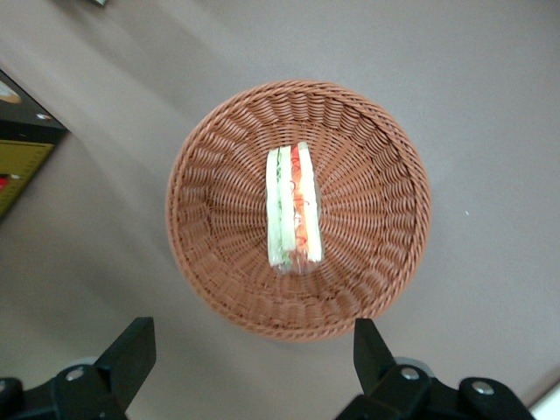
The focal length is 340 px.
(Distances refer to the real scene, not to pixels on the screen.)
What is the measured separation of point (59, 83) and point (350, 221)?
1.332 ft

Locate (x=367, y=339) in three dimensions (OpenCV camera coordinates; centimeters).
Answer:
(3.1, 4.6, 12.4)

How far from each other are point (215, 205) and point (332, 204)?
0.474ft

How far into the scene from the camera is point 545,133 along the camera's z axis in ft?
1.30

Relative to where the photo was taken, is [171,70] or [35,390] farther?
[171,70]

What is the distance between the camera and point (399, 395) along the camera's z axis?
0.305ft

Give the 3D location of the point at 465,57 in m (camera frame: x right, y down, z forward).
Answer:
(0.212, -0.183, 0.392)

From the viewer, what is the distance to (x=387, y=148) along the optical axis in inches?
14.64

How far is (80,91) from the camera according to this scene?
1.403 ft

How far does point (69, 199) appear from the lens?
1.472 feet

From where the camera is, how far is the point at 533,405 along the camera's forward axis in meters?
0.45

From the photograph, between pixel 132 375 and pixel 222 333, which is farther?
pixel 222 333

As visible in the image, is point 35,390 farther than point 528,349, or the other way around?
point 528,349

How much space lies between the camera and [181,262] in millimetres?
393

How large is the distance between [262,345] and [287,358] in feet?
0.12

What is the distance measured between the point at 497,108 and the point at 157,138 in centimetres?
41.5

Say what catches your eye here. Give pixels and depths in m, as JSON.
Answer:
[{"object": "sandwich", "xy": [294, 208], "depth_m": 0.336}]

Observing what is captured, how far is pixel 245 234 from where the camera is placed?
0.43m
